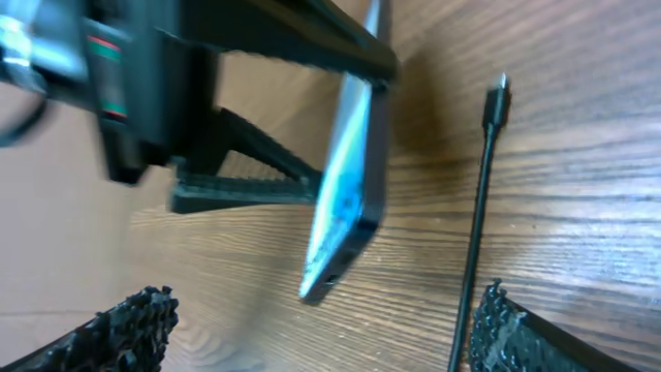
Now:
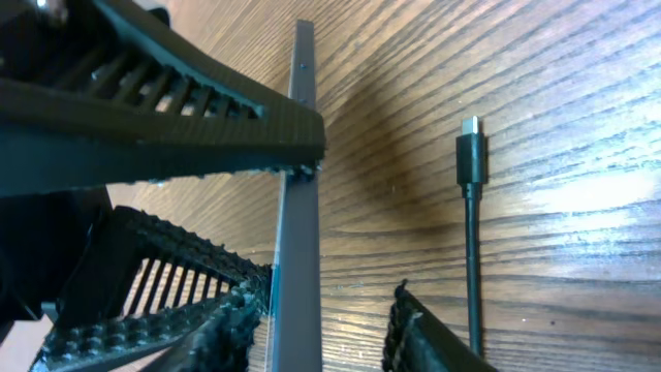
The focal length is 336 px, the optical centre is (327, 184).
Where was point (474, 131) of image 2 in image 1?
[502, 85]
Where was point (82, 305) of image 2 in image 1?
[199, 155]
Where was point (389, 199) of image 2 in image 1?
[424, 139]
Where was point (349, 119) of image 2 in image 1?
[402, 76]
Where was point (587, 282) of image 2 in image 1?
[563, 198]
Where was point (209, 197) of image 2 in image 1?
hidden
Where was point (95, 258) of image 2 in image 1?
[207, 130]
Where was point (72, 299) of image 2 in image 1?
[193, 150]
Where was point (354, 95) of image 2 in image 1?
[410, 57]
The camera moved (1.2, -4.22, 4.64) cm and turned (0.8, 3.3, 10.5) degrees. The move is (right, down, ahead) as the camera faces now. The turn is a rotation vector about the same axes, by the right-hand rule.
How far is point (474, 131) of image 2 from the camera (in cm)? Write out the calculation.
Same point in image 1: (502, 85)
Lens distortion: small
Without the rotation = (502, 85) rotated by (-0.8, -3.3, -10.5) degrees = (458, 65)
Shift in y = 65 - 131 = -66 px
Pixels from centre = 65 - 184 = -119 px
Depth = (focal length · move down - pixels from centre · move ahead) / shift = (336 · (-4.22) - (-119) · 4.64) / (-66) = (-1417.92 - (-552.16)) / (-66) = -865.76 / (-66) = 13.1 cm
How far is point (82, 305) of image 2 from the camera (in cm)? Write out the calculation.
Same point in image 1: (199, 155)
Lens distortion: small
Without the rotation = (199, 155) rotated by (-0.8, -3.3, -10.5) degrees = (174, 185)
Shift in y = 185 - 305 = -120 px
Pixels from centre = 185 - 184 = 1 px
Depth = (focal length · move down - pixels from centre · move ahead) / shift = (336 · (-4.22) - 1 · 4.64) / (-120) = (-1417.92 - 4.64) / (-120) = -1422.56 / (-120) = 11.9 cm
